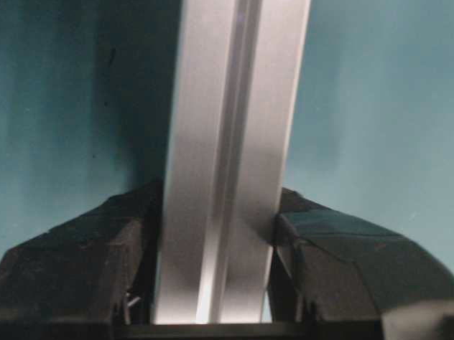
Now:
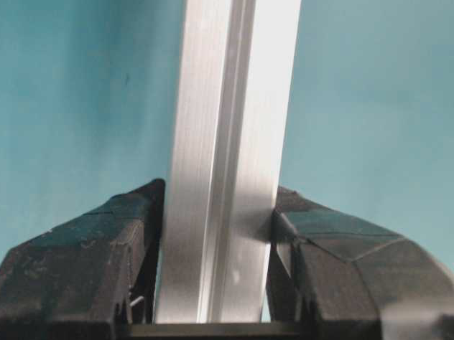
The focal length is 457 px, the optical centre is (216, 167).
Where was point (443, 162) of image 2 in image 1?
out of view
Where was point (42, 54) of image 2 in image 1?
out of view
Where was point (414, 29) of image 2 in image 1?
out of view
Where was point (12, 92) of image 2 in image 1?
out of view
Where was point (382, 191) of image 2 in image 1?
out of view
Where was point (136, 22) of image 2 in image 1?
out of view
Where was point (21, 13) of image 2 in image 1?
out of view
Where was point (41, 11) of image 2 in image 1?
out of view
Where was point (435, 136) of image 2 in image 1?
out of view
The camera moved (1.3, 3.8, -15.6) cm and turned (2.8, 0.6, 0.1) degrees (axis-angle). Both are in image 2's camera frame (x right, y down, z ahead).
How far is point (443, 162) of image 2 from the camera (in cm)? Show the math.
Match in image 1: out of view, so can't triangulate
Depth by eye: about 36.4 cm
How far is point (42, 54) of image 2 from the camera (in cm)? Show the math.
Match in image 1: out of view, so can't triangulate
Depth by eye: about 30.7 cm
